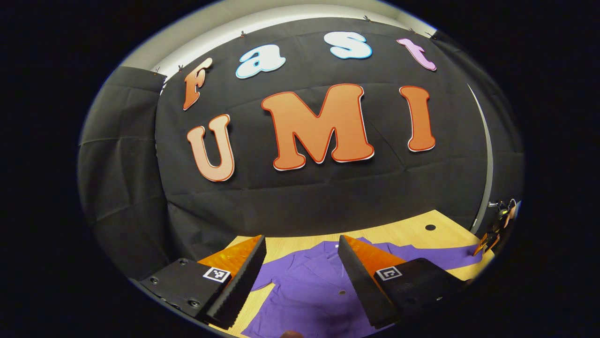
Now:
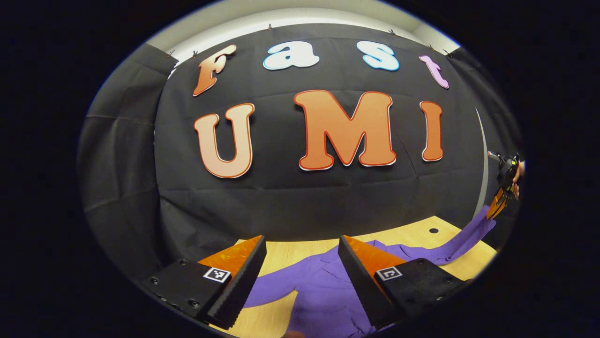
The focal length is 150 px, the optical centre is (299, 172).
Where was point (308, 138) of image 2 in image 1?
[278, 140]
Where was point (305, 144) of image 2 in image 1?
[276, 146]
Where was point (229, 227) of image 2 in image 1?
[226, 225]
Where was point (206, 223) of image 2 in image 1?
[207, 222]
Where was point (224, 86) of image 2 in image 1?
[206, 98]
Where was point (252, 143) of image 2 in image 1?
[232, 149]
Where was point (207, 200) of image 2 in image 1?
[205, 202]
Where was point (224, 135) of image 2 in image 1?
[210, 144]
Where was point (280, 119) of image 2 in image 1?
[253, 124]
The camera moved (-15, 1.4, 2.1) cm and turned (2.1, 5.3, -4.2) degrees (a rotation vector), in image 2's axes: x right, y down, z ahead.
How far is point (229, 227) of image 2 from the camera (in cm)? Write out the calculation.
Same point in image 1: (226, 225)
Lens distortion: too large to triangulate
Depth by eye ≈ 68.4 cm
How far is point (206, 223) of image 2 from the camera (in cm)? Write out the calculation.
Same point in image 1: (207, 222)
Lens distortion: too large to triangulate
Depth by eye ≈ 69.1 cm
